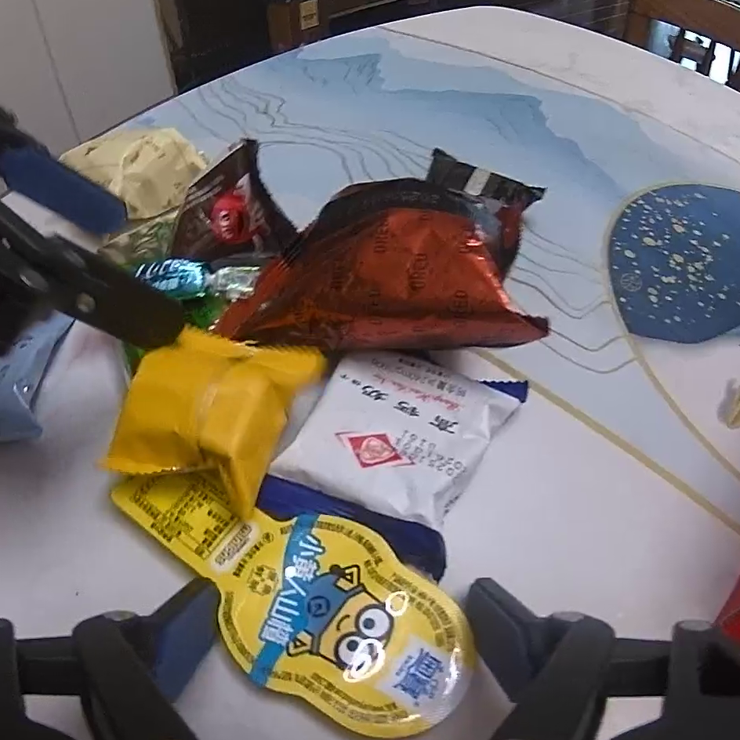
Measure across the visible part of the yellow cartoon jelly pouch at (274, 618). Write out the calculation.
Real size ≈ 5.1 cm
Endpoints: (246, 677), (326, 514)
Size in the image = sqrt((326 - 246)^2 + (677 - 514)^2) = 182 px
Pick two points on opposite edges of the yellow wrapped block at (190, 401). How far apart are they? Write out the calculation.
Real size ≈ 4.9 cm
Endpoints: (131, 380), (281, 435)
Size in the image = sqrt((281 - 131)^2 + (435 - 380)^2) = 160 px
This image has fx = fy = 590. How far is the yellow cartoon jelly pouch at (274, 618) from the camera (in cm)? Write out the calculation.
Depth = focal length * real size / size in the image = 590 * 5.1 / 182 = 16.5 cm
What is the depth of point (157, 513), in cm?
17.6
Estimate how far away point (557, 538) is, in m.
0.176
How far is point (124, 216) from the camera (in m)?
0.199
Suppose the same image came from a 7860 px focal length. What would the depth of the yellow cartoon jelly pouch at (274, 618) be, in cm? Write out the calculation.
Depth = focal length * real size / size in the image = 7860 * 5.1 / 182 = 220.3 cm
